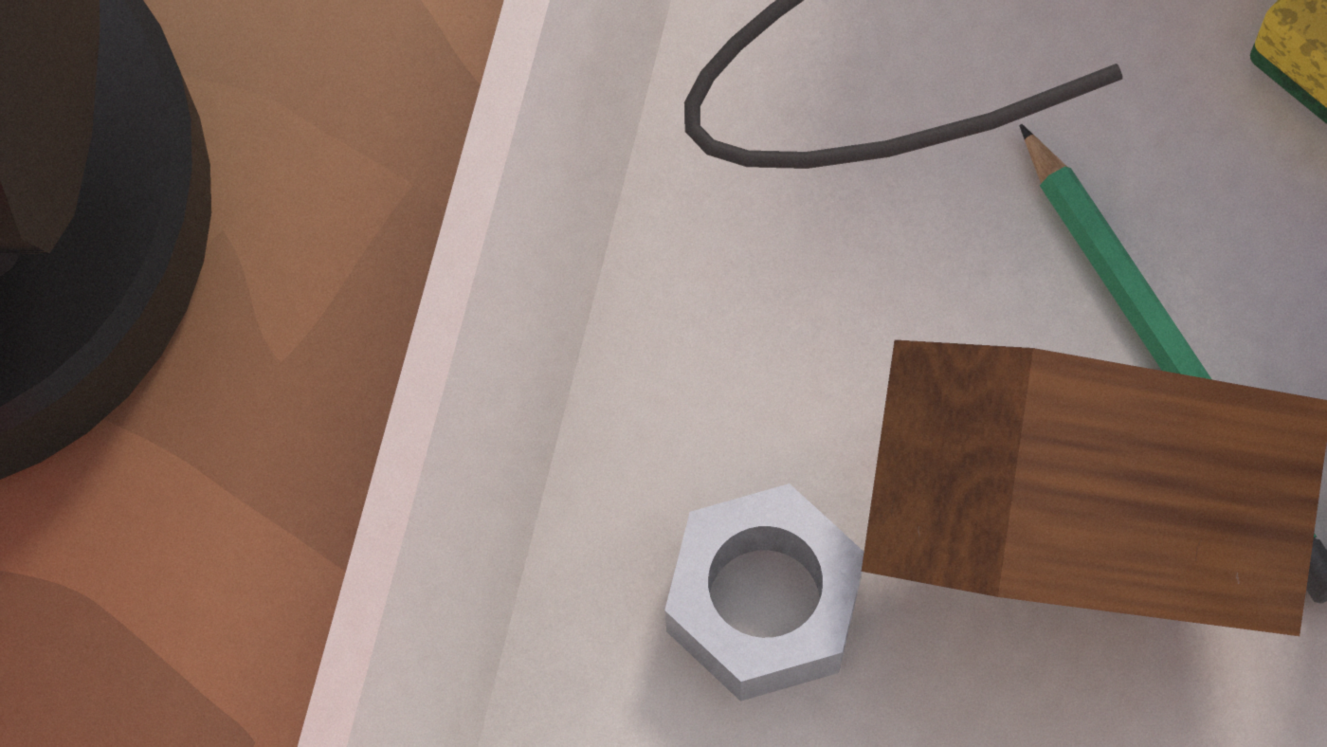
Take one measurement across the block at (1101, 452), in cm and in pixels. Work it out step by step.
Actual size ≈ 4.8 cm
Endpoints: (1080, 606), (1114, 362)
Size in pixels = √((1114 − 1080)² + (606 − 362)²) = 246 px
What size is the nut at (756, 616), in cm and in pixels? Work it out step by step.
Actual size ≈ 4.7 cm
Endpoints: (738, 698), (788, 483)
Size in pixels = √((788 − 738)² + (698 − 483)²) = 221 px
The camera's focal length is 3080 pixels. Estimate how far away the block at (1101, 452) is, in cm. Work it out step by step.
Depth = focal length × actual size / size in pixels = 3080 × 4.8 / 246 = 60.1 cm
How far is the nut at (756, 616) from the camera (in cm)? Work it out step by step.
Depth = focal length × actual size / size in pixels = 3080 × 4.7 / 221 = 65.5 cm
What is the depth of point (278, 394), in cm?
69.2
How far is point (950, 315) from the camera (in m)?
0.691
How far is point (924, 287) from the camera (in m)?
0.694
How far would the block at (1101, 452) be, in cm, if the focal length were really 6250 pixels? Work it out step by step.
Depth = focal length × actual size / size in pixels = 6250 × 4.8 / 246 = 122.0 cm
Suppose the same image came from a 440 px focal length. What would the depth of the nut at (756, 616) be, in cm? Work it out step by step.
Depth = focal length × actual size / size in pixels = 440 × 4.7 / 221 = 9.4 cm
